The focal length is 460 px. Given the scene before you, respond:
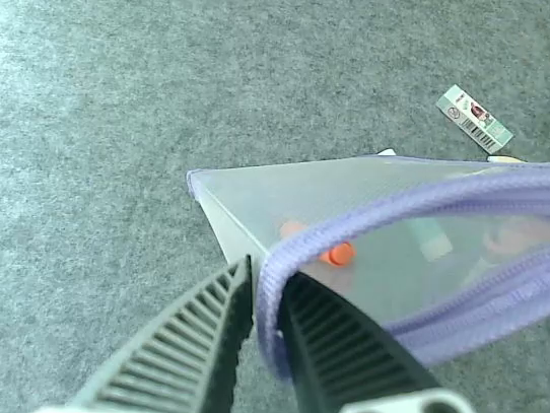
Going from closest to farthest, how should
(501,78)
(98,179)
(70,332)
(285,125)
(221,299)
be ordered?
(221,299) < (70,332) < (98,179) < (285,125) < (501,78)

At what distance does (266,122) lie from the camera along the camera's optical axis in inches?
12.99

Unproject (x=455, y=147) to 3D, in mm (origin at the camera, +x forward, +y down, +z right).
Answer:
(344, -45, 137)

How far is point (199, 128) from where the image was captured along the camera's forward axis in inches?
12.64

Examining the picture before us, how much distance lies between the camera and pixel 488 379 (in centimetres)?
28.8

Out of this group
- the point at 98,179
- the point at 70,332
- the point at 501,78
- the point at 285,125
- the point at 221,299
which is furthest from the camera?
the point at 501,78

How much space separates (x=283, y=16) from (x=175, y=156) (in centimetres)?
14.9

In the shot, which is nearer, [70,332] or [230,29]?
[70,332]

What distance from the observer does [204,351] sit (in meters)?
0.097

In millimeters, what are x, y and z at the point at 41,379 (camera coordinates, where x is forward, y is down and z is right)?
(257, 94, -127)

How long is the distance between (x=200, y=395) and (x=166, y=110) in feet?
0.873

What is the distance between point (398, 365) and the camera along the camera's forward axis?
0.293ft

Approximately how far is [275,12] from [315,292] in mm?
301

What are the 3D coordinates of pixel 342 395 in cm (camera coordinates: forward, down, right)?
(8.4, 3.4, 1.2)

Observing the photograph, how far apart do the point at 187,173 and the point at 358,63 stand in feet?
0.533

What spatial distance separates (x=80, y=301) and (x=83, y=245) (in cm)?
3.4

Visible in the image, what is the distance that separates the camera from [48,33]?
1.084ft

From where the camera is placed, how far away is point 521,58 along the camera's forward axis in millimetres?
383

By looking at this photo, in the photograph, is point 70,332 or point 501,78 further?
point 501,78

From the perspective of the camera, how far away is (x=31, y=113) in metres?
0.309

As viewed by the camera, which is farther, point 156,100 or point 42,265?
point 156,100

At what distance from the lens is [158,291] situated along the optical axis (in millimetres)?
280

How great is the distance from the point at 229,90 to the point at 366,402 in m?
0.284
